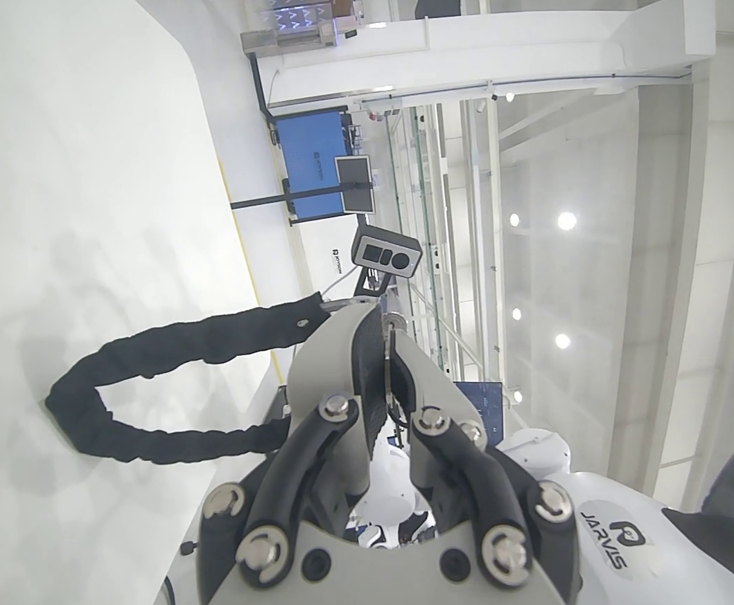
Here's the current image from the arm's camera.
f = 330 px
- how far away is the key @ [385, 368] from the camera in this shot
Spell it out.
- Twelve centimetres
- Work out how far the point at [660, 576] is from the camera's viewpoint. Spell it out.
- Twenty-six centimetres
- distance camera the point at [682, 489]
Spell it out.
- Three hundred eighty-nine centimetres
